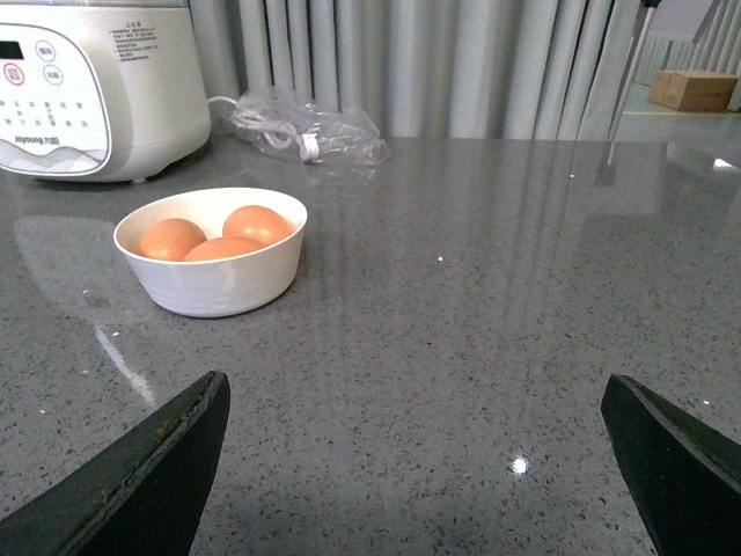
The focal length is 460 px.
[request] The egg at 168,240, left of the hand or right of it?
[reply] Left
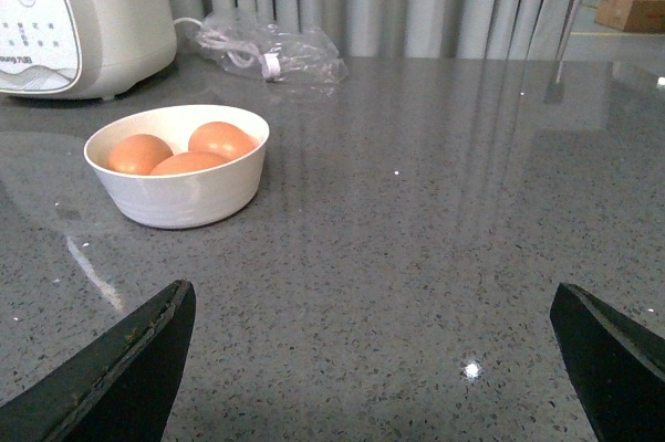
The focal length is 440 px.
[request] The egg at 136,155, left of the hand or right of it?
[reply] Left
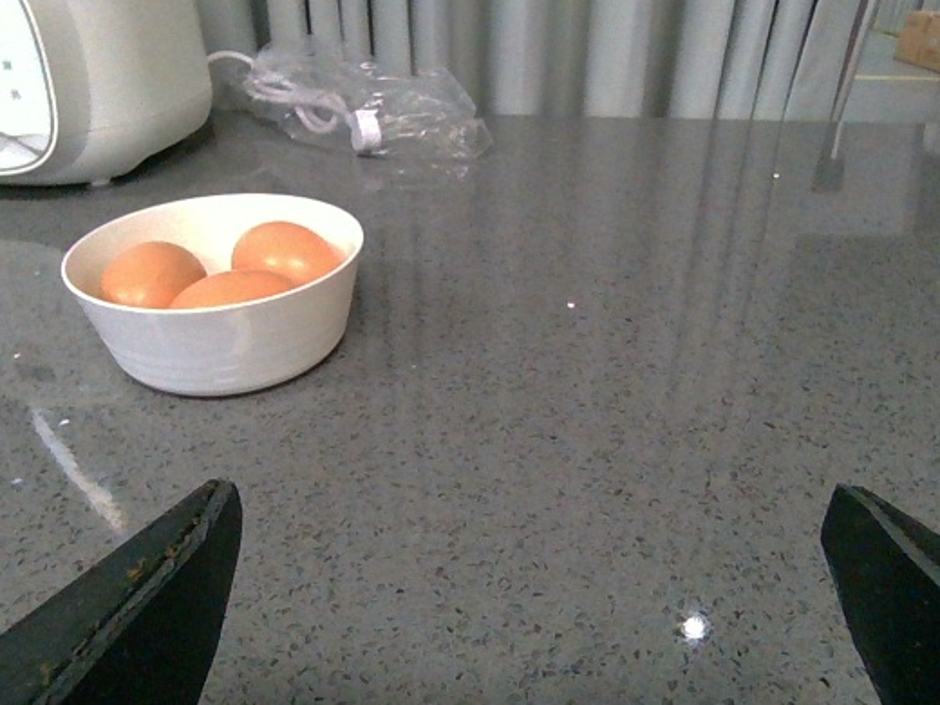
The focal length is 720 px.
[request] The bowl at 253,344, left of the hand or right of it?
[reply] Left
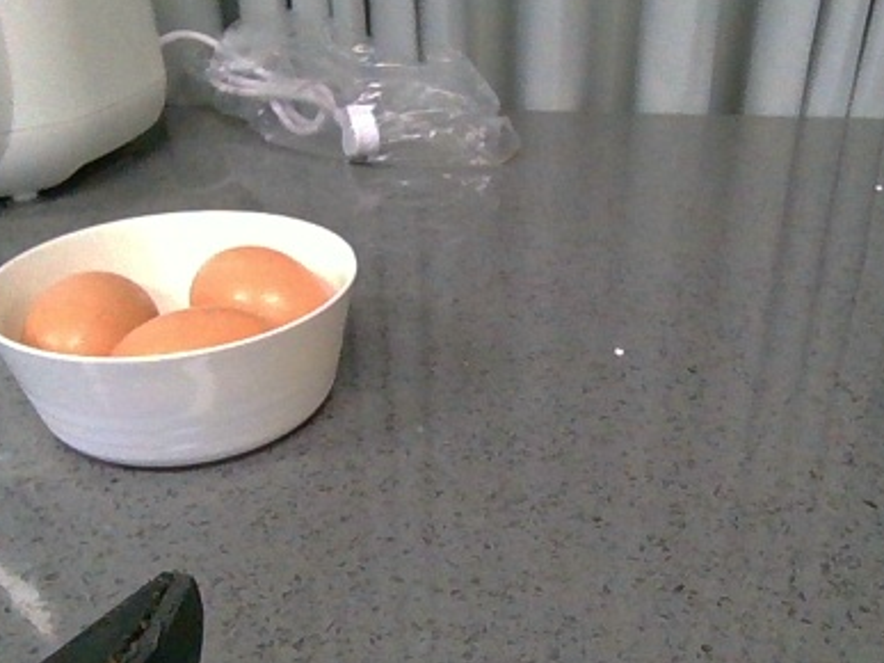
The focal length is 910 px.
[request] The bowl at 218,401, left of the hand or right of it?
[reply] Left
